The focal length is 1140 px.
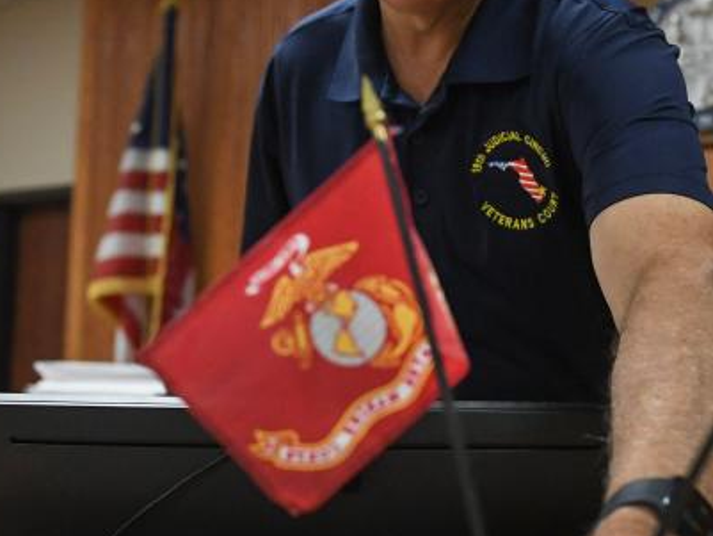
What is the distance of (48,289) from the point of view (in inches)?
244

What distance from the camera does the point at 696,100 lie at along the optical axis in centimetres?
331

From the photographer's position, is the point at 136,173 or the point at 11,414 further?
the point at 136,173

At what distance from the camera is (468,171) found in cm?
136

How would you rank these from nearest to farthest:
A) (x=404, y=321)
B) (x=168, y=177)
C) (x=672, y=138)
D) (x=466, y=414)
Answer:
(x=404, y=321) → (x=466, y=414) → (x=672, y=138) → (x=168, y=177)

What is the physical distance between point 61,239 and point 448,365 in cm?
581

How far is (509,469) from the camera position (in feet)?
2.68

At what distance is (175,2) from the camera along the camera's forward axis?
4.80m

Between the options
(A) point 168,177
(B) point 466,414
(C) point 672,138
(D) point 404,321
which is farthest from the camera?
(A) point 168,177

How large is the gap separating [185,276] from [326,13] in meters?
3.12

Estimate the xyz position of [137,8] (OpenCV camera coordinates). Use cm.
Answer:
(-94, -114, 515)

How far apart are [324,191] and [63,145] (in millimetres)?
5698

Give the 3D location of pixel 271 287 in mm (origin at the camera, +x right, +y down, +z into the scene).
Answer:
(-45, 10, 630)

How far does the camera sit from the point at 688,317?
843 millimetres

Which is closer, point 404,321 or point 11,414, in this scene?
point 404,321

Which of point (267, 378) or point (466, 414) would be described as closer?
point (267, 378)

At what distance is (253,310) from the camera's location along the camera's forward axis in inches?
24.8

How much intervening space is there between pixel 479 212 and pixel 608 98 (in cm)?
23

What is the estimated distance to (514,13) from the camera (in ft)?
4.47

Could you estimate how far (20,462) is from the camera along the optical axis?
0.85 m

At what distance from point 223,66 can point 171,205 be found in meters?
0.63

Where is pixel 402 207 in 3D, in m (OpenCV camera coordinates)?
(0.02, -0.03, 0.59)

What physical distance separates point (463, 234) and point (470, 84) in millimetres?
178
